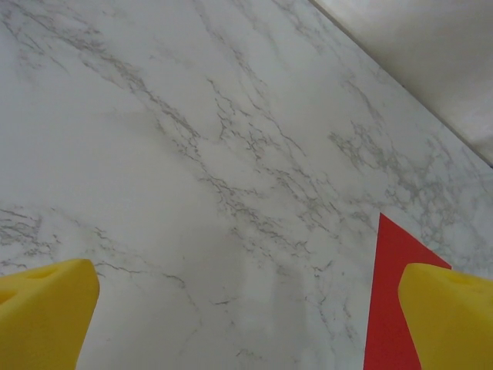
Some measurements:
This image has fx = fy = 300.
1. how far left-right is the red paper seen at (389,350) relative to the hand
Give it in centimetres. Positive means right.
15.4
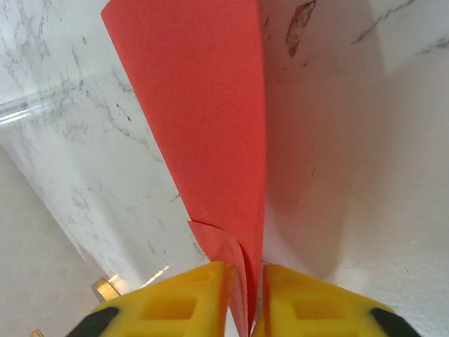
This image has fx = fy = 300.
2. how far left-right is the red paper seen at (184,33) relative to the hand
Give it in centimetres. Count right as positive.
-2.0
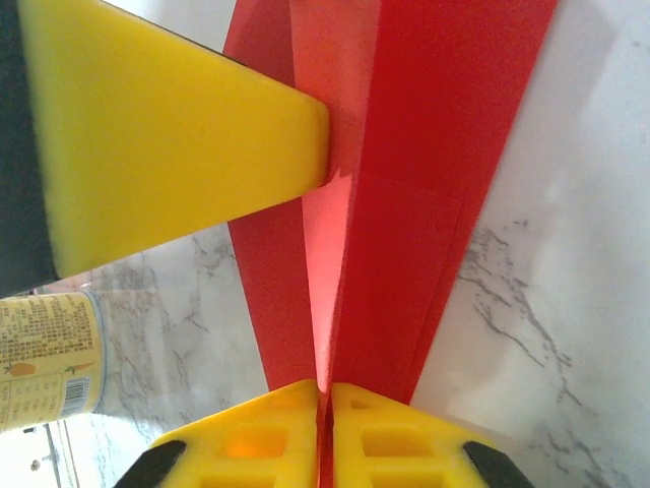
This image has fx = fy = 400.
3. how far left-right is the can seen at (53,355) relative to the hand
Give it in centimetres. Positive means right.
-14.3
